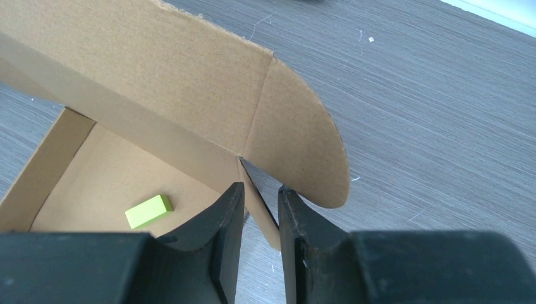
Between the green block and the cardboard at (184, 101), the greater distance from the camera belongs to the green block.
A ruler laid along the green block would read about 54 mm.
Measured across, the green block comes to 26 mm.
